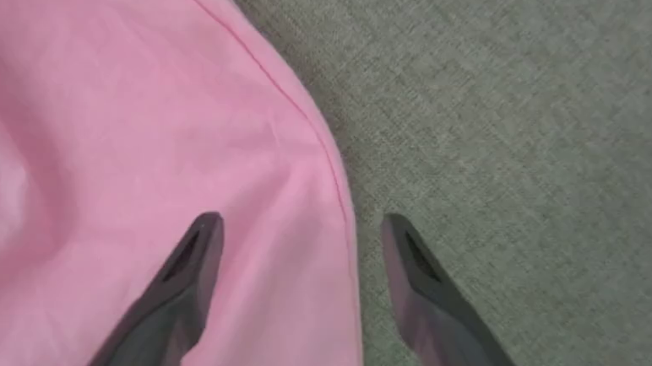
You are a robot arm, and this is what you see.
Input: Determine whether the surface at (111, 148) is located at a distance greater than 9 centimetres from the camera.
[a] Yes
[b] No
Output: a
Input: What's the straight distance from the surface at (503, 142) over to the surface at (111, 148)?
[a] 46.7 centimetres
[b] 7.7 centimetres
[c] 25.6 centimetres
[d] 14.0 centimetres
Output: d
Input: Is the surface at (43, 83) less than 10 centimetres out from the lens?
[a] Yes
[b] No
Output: b
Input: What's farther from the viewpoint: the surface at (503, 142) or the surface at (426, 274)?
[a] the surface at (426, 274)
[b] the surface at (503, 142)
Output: b
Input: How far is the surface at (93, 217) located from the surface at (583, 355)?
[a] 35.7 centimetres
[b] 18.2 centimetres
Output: b
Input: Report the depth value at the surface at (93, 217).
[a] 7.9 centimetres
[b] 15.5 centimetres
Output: b
